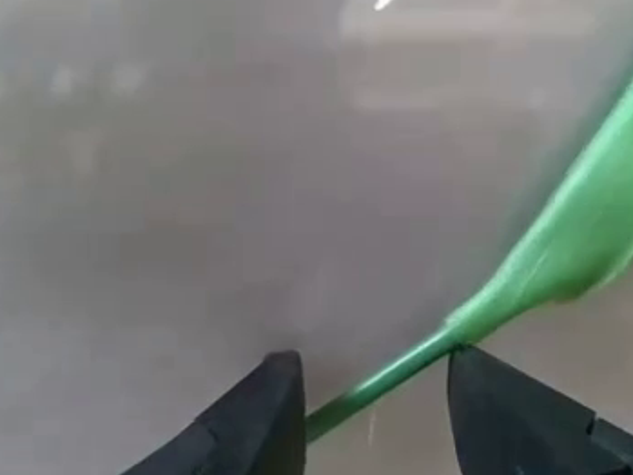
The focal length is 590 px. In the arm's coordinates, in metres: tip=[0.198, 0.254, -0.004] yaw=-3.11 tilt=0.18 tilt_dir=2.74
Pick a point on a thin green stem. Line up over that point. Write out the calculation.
Thin green stem: at (378, 379)
Going straight down, the gripper lands at: (388, 362)
Gap right in the picture ≈ -0.001 m
Gap up in the picture ≈ -0.005 m
Picture right, in the arm's axes = (cos(yaw), sin(yaw)) = (cos(-3.11), sin(-3.11)) = (-1.000, -0.032)
Picture up, in the arm's axes = (-sin(yaw), cos(yaw)) = (0.032, -1.000)
Move = gap right × picture right + gap up × picture up = -0.001 × (-1.000, -0.032) + (-0.005) × (0.032, -1.000) = (0.001, 0.005) m
Goal = tip + move = (0.198, 0.254) + (0.001, 0.005) = (0.199, 0.259) m
Distance to move = √(0.001² + 0.005²) = 0.005 m
Lined up before moving (within 0.02 m)? 0.005 < 0.02, so yes
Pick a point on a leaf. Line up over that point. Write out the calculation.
Leaf: at (632, 196)
Going straight down, the gripper lands at: (388, 362)
Gap right in the picture ≈ 0.036 m
Gap up in the picture ≈ 0.034 m
Picture right, in the arm's axes = (cos(yaw), sin(yaw)) = (cos(-3.11), sin(-3.11)) = (-1.000, -0.032)
Picture up, in the arm's axes = (-sin(yaw), cos(yaw)) = (0.032, -1.000)
Move = gap right × picture right + gap up × picture up = 0.036 × (-1.000, -0.032) + 0.034 × (0.032, -1.000) = (-0.035, -0.035) m
Goal = tip + move = (0.198, 0.254) + (-0.035, -0.035) = (0.163, 0.219) m
Distance to move = √((-0.035)² + (-0.035)²) = 0.049 m
Lined up before moving (within 0.02 m)? 0.049 ≥ 0.02, so no
